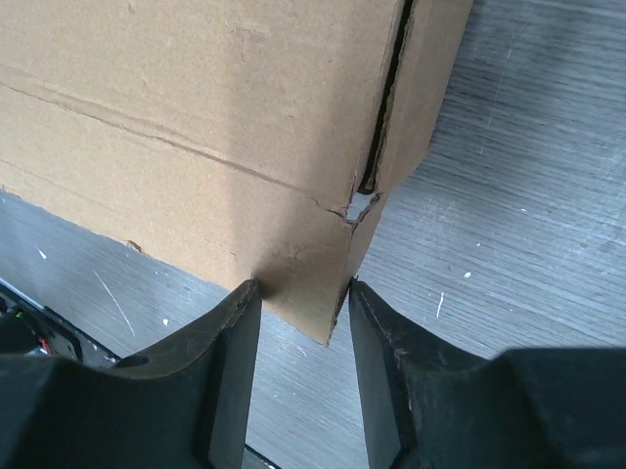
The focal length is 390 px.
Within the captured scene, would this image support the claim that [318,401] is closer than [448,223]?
No

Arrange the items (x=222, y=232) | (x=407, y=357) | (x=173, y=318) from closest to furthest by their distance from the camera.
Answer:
1. (x=407, y=357)
2. (x=222, y=232)
3. (x=173, y=318)

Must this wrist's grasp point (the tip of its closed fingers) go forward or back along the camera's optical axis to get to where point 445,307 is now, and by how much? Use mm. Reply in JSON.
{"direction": "forward", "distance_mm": 50}

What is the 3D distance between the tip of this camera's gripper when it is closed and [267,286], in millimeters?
16

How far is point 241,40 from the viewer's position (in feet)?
0.335

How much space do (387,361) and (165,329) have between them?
0.326 m

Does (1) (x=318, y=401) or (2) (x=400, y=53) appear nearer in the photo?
(2) (x=400, y=53)

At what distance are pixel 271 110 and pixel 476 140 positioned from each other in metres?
0.094

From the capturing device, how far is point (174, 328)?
1.147 feet

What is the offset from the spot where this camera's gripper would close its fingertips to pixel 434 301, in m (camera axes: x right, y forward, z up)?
(0.069, 0.052, -0.015)

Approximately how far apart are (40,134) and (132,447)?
0.155 meters

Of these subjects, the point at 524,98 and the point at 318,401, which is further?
the point at 318,401

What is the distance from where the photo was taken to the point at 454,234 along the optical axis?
0.179 meters

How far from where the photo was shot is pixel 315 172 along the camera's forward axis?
0.357 ft

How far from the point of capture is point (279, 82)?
103 mm

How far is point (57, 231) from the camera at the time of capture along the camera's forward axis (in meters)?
0.378

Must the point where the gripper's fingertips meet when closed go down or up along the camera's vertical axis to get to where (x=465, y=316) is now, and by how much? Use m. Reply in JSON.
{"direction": "down", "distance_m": 0.022}

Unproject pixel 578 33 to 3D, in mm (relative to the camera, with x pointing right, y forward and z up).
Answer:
(90, 127, 68)

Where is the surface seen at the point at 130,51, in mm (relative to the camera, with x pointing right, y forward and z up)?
(-56, 120, 59)

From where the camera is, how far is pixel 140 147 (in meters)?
0.135

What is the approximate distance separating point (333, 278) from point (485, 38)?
0.343 ft

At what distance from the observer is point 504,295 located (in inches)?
7.11

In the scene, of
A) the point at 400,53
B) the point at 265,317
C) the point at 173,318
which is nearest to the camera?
the point at 400,53

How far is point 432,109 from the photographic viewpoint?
14.3 centimetres

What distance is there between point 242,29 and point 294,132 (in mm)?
30

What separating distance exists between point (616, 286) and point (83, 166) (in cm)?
22.2

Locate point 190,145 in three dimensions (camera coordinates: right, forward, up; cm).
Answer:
(-3.8, 12.4, 3.0)
